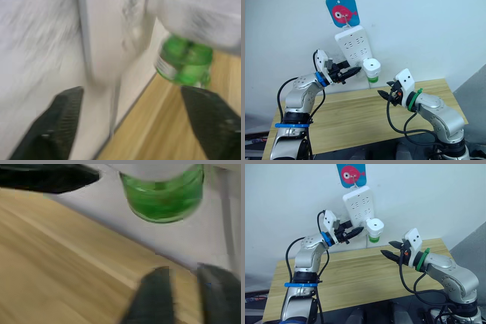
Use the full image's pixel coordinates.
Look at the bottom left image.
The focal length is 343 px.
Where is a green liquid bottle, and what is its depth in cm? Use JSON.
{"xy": [163, 194], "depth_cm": 16.0}
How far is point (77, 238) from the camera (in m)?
0.488
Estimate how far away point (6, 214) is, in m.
0.550
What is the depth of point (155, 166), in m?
0.140
